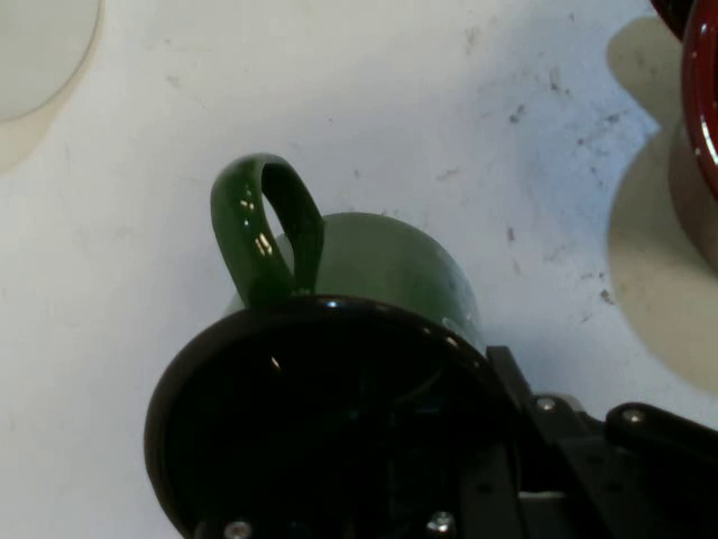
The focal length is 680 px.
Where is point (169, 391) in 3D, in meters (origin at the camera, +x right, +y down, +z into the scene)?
(-0.039, 0.025, 0.141)

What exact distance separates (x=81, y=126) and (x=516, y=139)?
18.7cm

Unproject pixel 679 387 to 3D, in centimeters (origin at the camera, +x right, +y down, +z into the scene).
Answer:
(9.9, 3.7, 21.2)

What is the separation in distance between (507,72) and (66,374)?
215mm

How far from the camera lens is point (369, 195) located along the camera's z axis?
25.2 centimetres

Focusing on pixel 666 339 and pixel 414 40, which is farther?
pixel 414 40

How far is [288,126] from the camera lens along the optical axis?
265 mm

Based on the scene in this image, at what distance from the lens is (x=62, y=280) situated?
0.295 metres

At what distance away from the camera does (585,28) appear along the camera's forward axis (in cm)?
23.1

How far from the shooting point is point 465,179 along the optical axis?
240 millimetres

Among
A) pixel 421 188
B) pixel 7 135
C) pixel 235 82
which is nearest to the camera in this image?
pixel 421 188

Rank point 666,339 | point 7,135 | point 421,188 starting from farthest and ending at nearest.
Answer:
point 7,135, point 421,188, point 666,339

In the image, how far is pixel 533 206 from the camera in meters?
0.232

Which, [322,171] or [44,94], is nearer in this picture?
[322,171]

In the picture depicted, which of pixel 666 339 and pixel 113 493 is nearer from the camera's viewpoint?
pixel 666 339

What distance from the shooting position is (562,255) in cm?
22.7

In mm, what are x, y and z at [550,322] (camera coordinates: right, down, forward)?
(63, 18, 226)

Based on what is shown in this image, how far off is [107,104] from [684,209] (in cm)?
23.1

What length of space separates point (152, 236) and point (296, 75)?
89mm

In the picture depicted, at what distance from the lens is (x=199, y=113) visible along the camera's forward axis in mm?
279

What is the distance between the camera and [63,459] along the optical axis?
28.7cm

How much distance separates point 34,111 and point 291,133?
0.127 metres

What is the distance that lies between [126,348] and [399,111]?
14.7 centimetres
